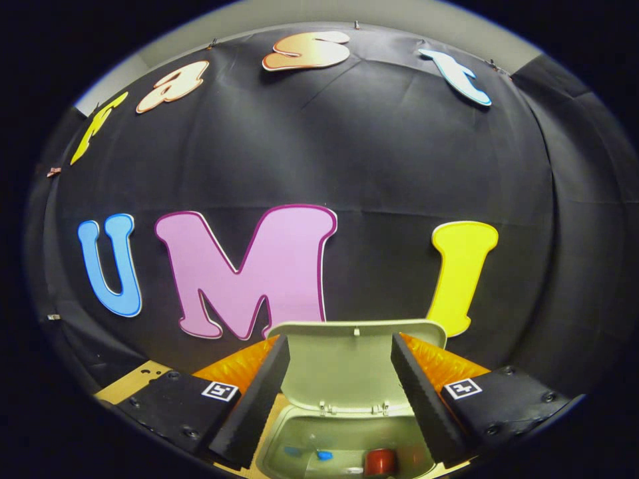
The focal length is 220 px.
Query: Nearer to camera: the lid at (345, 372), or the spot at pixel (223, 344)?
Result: Going with the lid at (345, 372).
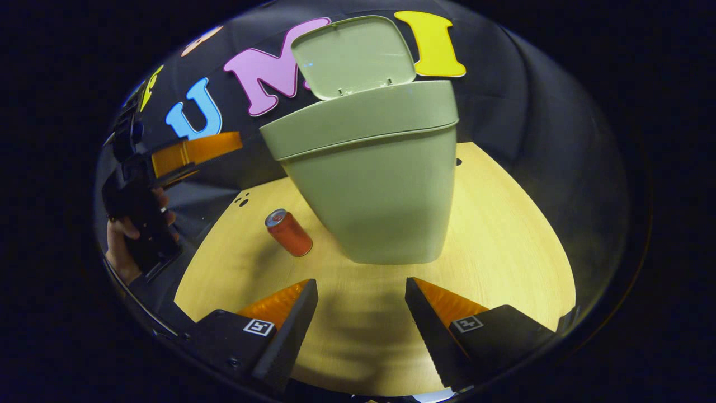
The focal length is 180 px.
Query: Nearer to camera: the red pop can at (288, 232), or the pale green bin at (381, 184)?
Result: Going with the pale green bin.
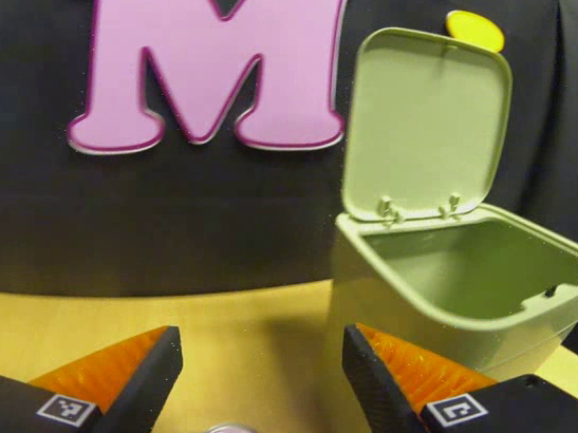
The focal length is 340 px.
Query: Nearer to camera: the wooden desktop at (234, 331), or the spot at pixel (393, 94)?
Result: Going with the spot at pixel (393, 94).
